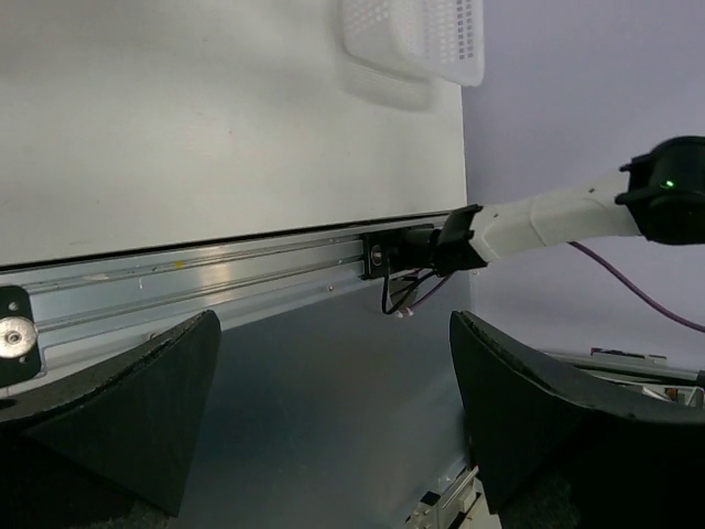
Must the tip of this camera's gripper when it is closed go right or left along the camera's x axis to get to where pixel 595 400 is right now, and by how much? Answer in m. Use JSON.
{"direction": "right", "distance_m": 0.046}

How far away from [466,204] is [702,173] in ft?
1.72

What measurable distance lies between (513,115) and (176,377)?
2.969 ft

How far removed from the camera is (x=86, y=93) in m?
0.34

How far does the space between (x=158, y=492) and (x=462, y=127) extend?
88.8 cm

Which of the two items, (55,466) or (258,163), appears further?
(258,163)

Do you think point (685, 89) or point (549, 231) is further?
point (685, 89)

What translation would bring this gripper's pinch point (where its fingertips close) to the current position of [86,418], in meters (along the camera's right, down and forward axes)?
(-0.041, 0.009, -0.075)

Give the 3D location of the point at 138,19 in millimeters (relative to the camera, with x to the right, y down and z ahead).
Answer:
(-185, -219, 374)

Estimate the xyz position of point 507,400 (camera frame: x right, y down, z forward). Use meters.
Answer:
(0.035, 0.029, 0.095)

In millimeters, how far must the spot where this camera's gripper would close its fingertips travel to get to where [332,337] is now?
445

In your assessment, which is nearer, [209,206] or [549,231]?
[209,206]

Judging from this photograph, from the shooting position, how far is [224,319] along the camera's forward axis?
17.88 inches

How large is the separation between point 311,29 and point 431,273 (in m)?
0.41

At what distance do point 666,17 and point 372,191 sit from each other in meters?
0.56

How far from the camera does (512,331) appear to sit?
92.0 cm

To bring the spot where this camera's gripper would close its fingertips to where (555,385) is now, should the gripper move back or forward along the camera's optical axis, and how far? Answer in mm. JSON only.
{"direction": "back", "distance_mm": 67}

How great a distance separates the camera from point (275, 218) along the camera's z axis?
50.4cm

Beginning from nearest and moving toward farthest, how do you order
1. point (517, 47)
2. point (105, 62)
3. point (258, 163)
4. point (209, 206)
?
point (105, 62) → point (209, 206) → point (258, 163) → point (517, 47)

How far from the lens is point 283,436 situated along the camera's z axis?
0.52m

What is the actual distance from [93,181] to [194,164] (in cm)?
9.5

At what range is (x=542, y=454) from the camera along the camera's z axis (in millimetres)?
78

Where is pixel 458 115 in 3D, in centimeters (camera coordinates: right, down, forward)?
(21.7, -30.9, 86.4)

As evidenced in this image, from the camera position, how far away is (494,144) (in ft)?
2.95

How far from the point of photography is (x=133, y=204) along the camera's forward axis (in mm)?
377

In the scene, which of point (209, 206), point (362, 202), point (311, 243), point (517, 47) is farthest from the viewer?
point (517, 47)

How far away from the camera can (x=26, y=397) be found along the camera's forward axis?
79 millimetres
